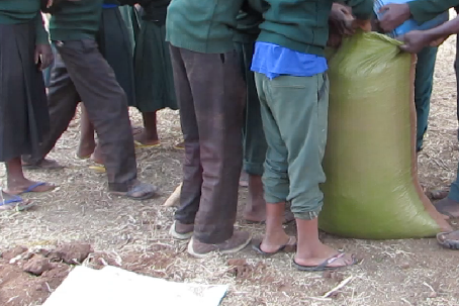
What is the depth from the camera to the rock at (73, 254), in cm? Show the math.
Edges: (50, 251), (92, 251)
Real span across the view ≈ 18.4 cm
Apparent span = 92 − 50 = 42 px
Focal length ≈ 620 px
Distance = focal length × real span / apparent span = 620 × 18.4 / 42 = 271.6 cm
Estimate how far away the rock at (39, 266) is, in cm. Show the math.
Edges: (23, 265), (52, 265)
Real span across the view ≈ 12.3 cm
Apparent span = 52 − 23 = 29 px
Distance = focal length × real span / apparent span = 620 × 12.3 / 29 = 263.0 cm
